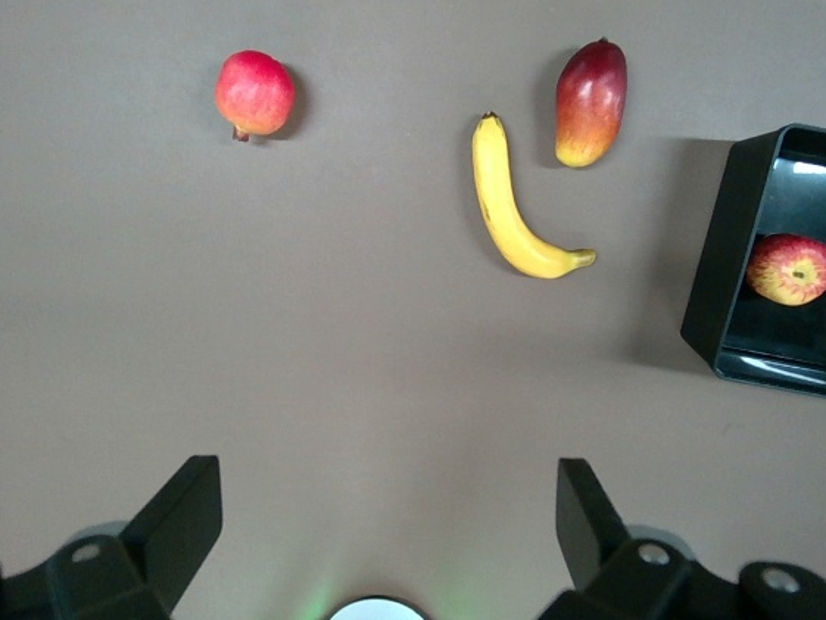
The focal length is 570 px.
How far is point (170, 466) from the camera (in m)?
0.686
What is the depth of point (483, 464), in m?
0.673
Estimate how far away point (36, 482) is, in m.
0.694
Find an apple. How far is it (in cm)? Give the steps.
Position in the image: (791, 267)
Edge pixels: (782, 304), (799, 235)
Apparent size = √((799 - 782)² + (304 - 235)²) = 71 px
Physical size ≈ 6.9 cm
Distance from the camera = focal length · physical size / apparent size = 570 · 6.9 / 71 = 55.4 cm
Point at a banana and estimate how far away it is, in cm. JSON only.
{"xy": [535, 258], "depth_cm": 58.8}
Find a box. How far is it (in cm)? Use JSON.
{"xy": [800, 178], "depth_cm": 60.2}
